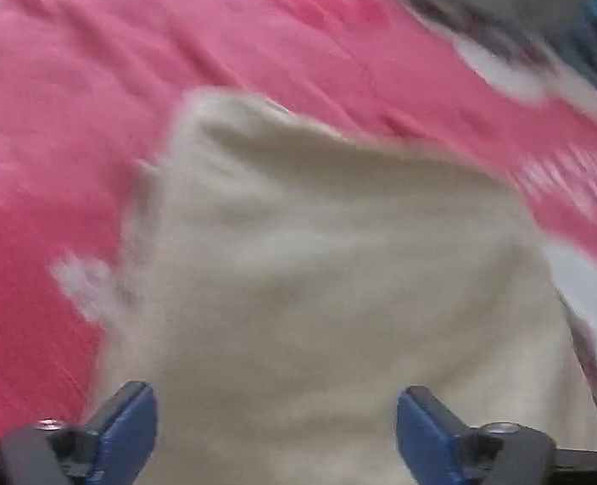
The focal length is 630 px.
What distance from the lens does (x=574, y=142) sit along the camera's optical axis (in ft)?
1.597

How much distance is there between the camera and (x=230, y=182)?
25.0 centimetres

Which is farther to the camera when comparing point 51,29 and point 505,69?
point 505,69

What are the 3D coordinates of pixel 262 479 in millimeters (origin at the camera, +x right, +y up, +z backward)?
(-11, -76, -193)

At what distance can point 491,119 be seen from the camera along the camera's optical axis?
1.529 ft

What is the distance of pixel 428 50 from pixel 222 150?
31.2cm

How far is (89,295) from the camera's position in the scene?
255 millimetres

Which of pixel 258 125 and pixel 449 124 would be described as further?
pixel 449 124

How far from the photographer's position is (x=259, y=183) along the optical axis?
0.835 ft

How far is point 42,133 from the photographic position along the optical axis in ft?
1.012

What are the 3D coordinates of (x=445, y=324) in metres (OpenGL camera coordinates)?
(0.060, -0.034, -0.254)

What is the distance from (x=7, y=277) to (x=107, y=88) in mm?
144

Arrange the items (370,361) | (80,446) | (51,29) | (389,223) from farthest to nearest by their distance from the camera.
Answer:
1. (51,29)
2. (389,223)
3. (370,361)
4. (80,446)

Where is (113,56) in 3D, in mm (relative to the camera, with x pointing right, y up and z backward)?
(-114, 115, -367)

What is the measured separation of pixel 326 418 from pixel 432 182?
130 mm

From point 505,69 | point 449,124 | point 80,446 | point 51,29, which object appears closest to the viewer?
point 80,446

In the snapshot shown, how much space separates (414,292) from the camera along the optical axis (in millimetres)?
257

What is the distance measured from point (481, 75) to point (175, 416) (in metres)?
0.423

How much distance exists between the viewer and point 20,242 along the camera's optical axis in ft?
0.857

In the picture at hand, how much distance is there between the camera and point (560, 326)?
0.930 feet

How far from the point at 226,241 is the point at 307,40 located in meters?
0.273

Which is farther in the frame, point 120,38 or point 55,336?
point 120,38
